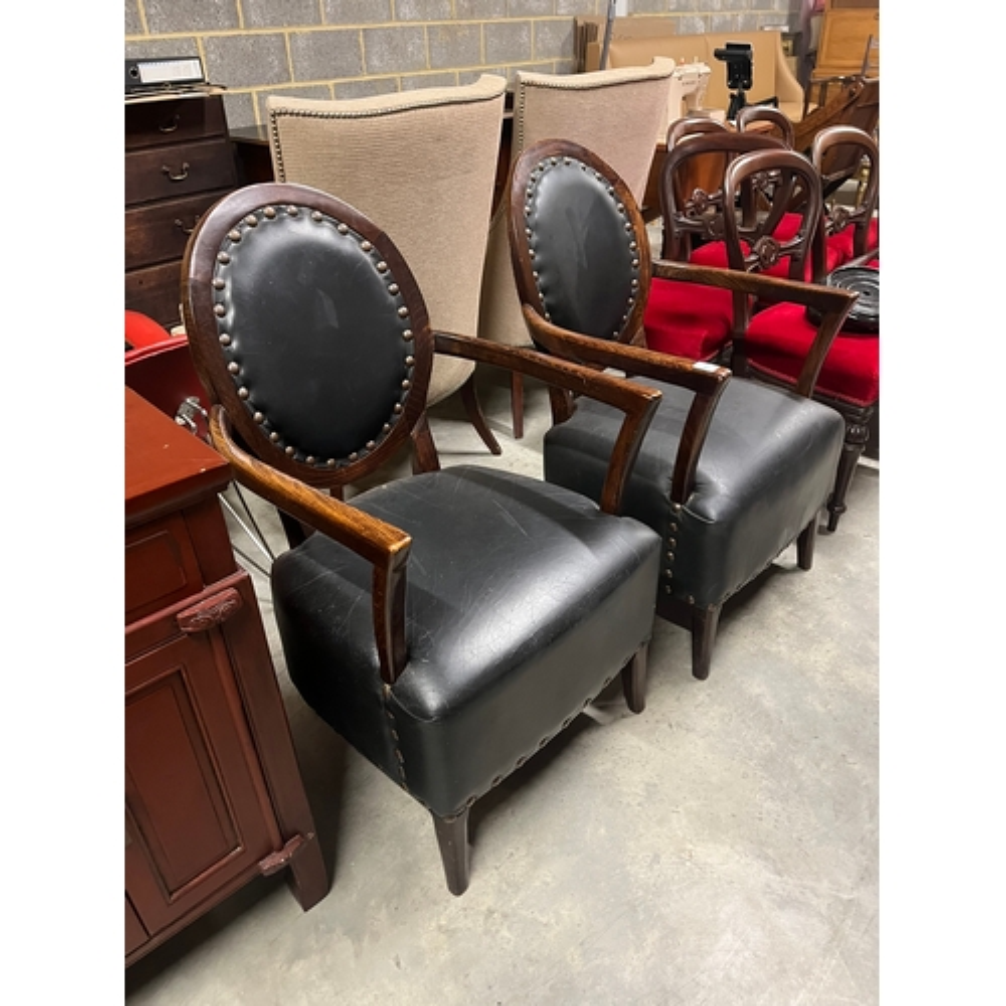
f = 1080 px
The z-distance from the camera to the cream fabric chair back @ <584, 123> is 281.3 cm.
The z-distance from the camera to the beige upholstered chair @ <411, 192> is 246.1 cm.
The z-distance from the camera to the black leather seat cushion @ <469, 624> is 165.1 cm.
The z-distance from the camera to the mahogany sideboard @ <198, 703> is 148.9 cm.
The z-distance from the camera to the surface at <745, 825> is 194.8 cm.
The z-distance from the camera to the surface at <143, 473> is 132.2 cm.
